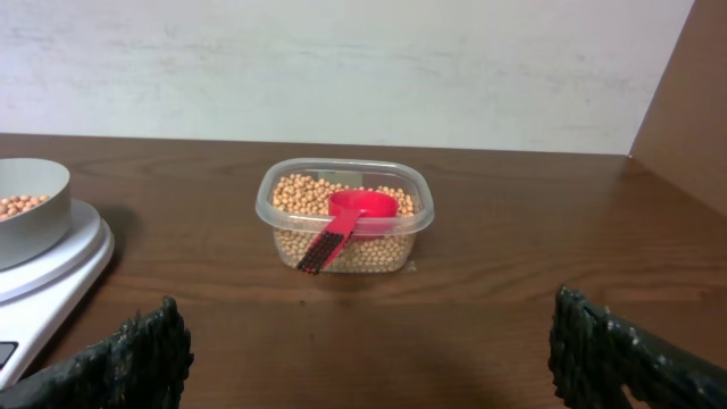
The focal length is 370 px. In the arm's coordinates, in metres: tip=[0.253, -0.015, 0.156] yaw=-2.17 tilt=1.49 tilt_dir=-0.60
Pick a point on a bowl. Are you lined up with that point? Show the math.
Bowl: at (31, 176)
Going straight down, the gripper lands: below the picture
Offset right in the picture ~ -0.293 m
Offset up in the picture ~ 0.230 m
Picture right, in the arm's axes = (cos(yaw), sin(yaw)) = (cos(-2.17), sin(-2.17)) = (-0.564, -0.826)
Picture up, in the arm's axes = (-sin(yaw), cos(yaw)) = (0.826, -0.564)
Move = offset right * picture right + offset up * picture up = -0.293 * (-0.564, -0.826) + 0.230 * (0.826, -0.564) = (0.355, 0.112) m
Target = tip + move = (0.253, -0.015) + (0.355, 0.112) = (0.608, 0.097) m
Length of the move = sqrt(0.355**2 + 0.112**2) = 0.372 m
Lined up (within 0.02 m)? 0.372 >= 0.02, so no
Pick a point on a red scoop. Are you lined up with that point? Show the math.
Red scoop: at (379, 208)
Going straight down, the gripper lands: below the picture
Offset right in the picture ~ 0.024 m
Offset up in the picture ~ 0.242 m
Picture right, in the arm's axes = (cos(yaw), sin(yaw)) = (cos(-2.17), sin(-2.17)) = (-0.564, -0.826)
Picture up, in the arm's axes = (-sin(yaw), cos(yaw)) = (0.826, -0.564)
Move = offset right * picture right + offset up * picture up = 0.024 * (-0.564, -0.826) + 0.242 * (0.826, -0.564) = (0.186, -0.156) m
Target = tip + move = (0.253, -0.015) + (0.186, -0.156) = (0.439, -0.171) m
Length of the move = sqrt(0.186**2 + (-0.156)**2) = 0.243 m
Lined up (within 0.02 m)? 0.243 >= 0.02, so no
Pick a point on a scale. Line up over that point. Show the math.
Scale: at (47, 283)
Going straight down, the gripper lands: below the picture
Offset right in the picture ~ -0.238 m
Offset up in the picture ~ 0.150 m
Picture right, in the arm's axes = (cos(yaw), sin(yaw)) = (cos(-2.17), sin(-2.17)) = (-0.564, -0.826)
Picture up, in the arm's axes = (-sin(yaw), cos(yaw)) = (0.826, -0.564)
Move = offset right * picture right + offset up * picture up = -0.238 * (-0.564, -0.826) + 0.150 * (0.826, -0.564) = (0.258, 0.112) m
Target = tip + move = (0.253, -0.015) + (0.258, 0.112) = (0.511, 0.097) m
Length of the move = sqrt(0.258**2 + 0.112**2) = 0.281 m
Lined up to begin with (within 0.02 m)? 0.281 >= 0.02, so no
